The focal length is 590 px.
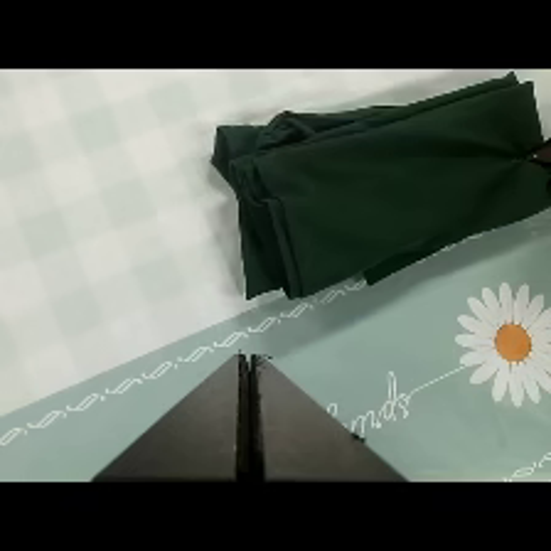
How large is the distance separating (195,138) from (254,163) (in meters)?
0.100

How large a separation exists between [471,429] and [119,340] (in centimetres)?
33.2

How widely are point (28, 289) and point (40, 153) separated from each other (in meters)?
0.124

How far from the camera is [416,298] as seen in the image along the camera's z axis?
56.2cm

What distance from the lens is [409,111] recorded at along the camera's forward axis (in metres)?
0.534

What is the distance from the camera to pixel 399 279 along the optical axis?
56.2 cm

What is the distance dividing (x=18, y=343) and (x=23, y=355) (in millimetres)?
11

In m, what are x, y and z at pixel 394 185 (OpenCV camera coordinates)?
(0.120, -0.086, 0.513)

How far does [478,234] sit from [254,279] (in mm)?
233

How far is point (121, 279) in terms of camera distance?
0.524m

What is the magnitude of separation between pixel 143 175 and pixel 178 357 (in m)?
0.170

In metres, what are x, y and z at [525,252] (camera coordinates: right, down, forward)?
(0.267, -0.033, 0.589)

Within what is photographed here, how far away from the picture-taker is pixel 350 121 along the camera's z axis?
1.769 ft

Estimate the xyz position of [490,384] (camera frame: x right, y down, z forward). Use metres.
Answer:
(0.223, 0.095, 0.562)

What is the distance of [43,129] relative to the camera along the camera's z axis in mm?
536

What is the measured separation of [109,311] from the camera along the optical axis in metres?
0.518

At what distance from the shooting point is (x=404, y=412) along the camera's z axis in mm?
543

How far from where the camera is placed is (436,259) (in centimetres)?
57.1
